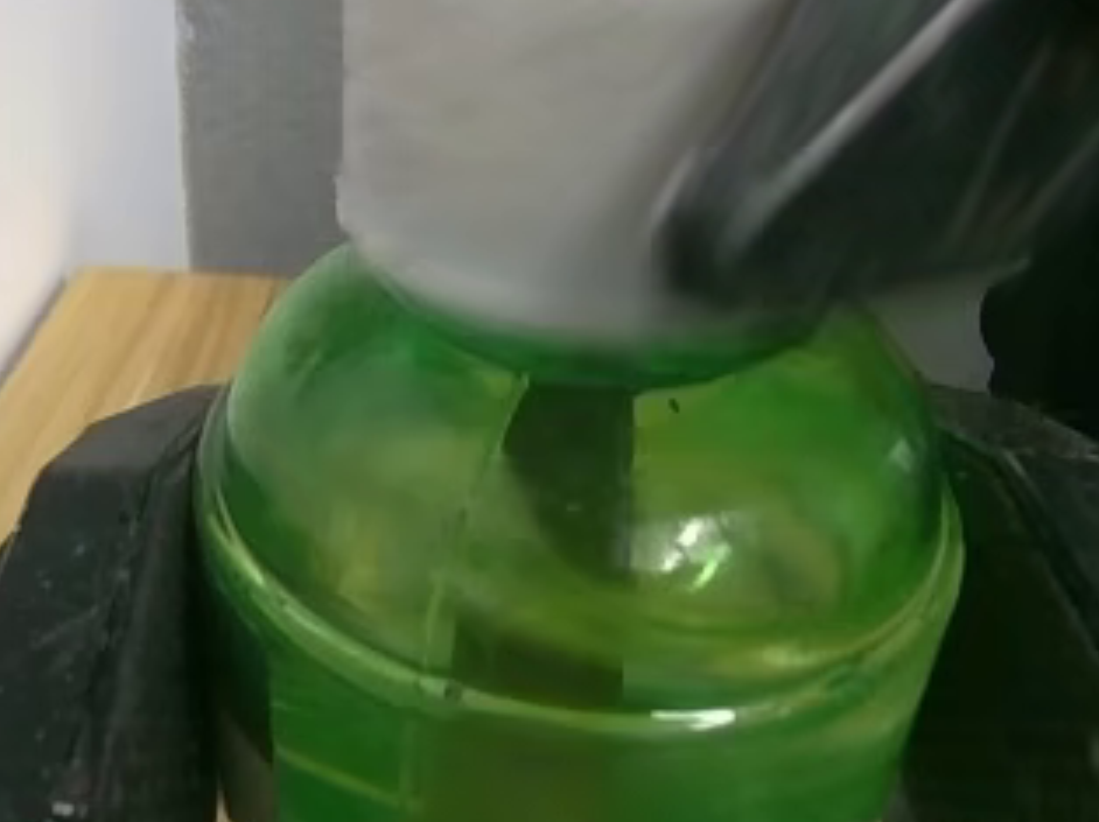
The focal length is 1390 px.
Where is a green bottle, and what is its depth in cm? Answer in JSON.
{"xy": [579, 627], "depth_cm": 6.4}
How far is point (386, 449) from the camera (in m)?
0.066
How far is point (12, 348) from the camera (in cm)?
51.6
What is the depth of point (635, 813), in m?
0.067
